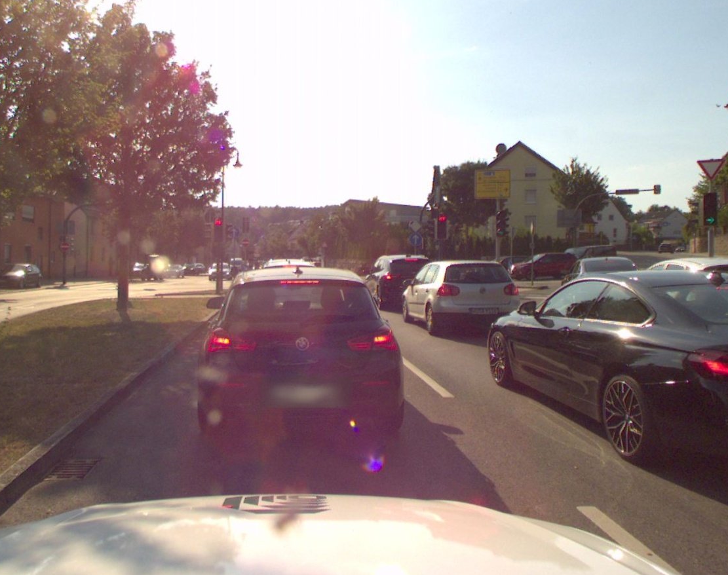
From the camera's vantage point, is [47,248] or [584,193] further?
[584,193]

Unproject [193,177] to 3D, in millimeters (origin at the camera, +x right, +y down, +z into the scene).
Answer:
(-5118, -3215, 18046)

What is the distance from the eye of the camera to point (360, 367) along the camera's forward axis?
5054 millimetres

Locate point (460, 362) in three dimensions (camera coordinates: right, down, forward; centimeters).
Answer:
(131, 106, 964)

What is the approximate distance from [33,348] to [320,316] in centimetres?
662

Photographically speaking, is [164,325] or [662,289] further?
[164,325]

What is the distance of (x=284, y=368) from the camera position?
16.3 ft

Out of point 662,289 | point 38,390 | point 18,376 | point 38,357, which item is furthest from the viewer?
point 38,357

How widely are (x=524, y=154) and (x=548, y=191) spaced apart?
184 inches

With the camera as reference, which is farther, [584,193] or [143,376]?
[584,193]

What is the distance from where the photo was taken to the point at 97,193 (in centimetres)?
1457

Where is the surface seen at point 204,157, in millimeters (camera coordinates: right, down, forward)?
(-4388, -3451, 16455)

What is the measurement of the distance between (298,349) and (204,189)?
12608 millimetres

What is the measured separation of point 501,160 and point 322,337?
2752 inches

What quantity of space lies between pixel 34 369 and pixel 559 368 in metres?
6.61

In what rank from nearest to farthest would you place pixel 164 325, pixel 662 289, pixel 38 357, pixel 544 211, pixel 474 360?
1. pixel 662 289
2. pixel 38 357
3. pixel 474 360
4. pixel 164 325
5. pixel 544 211

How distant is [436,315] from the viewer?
41.5 ft

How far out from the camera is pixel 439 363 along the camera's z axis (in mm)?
9462

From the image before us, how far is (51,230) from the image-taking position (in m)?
50.0

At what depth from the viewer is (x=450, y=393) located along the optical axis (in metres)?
7.35

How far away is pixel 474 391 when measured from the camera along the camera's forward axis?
746cm

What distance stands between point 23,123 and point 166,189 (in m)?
9.18

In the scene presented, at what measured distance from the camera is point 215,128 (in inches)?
635
